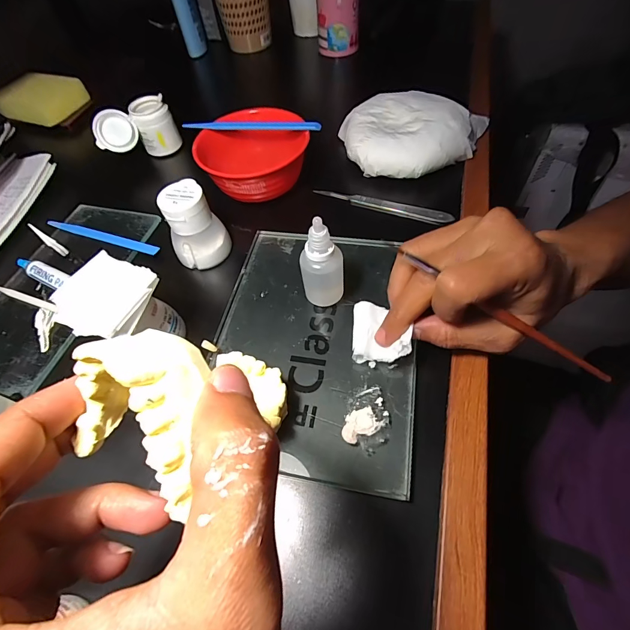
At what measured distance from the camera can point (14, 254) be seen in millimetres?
338

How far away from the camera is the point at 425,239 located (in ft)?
0.754

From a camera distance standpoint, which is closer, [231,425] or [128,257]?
[231,425]

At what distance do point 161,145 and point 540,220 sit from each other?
1.046m

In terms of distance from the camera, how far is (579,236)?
0.256 m

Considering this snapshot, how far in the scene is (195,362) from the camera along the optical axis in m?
0.105

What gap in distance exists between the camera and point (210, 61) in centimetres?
58.5

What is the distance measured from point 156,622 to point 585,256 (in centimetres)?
29.8

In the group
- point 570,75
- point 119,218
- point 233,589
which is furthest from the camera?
point 570,75

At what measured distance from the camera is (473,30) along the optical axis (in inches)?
26.70

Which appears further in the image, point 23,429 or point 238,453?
point 23,429

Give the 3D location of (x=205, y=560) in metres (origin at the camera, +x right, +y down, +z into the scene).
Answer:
(-0.023, 0.052, 0.075)

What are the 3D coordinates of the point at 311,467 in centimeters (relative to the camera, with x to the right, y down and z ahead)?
(-0.2, 9.4, 21.8)

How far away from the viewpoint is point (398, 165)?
1.130 ft

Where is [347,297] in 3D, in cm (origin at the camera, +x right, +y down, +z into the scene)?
(2.6, -1.4, 28.3)

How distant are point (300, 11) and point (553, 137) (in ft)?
2.252

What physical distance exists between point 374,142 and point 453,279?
0.216 m

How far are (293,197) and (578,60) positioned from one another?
83.2 cm

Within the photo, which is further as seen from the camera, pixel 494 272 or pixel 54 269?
pixel 54 269

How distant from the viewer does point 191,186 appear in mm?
287

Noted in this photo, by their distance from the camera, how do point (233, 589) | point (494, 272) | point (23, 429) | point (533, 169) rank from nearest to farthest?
point (233, 589) < point (23, 429) < point (494, 272) < point (533, 169)

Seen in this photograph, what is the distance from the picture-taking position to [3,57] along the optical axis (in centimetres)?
49.2

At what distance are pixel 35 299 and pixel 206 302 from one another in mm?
142
